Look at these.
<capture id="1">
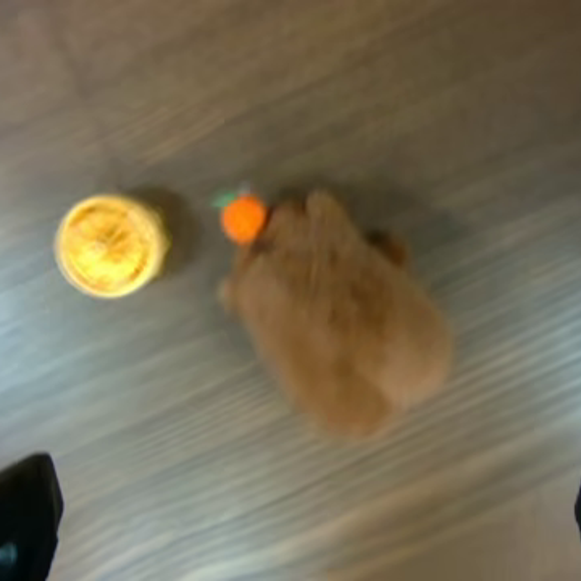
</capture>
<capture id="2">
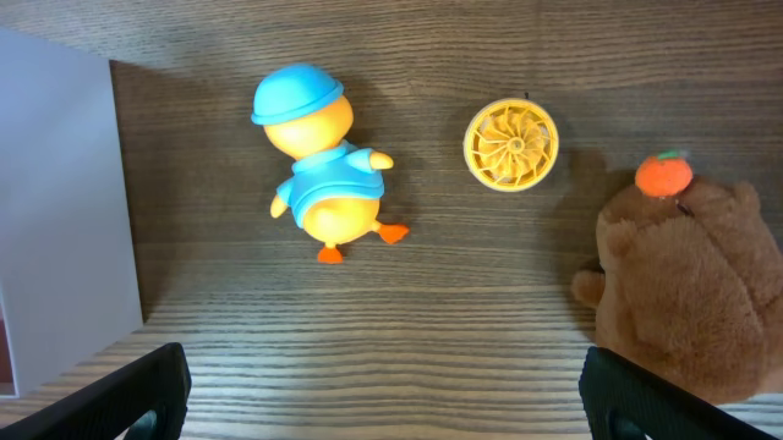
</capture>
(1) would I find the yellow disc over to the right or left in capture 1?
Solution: left
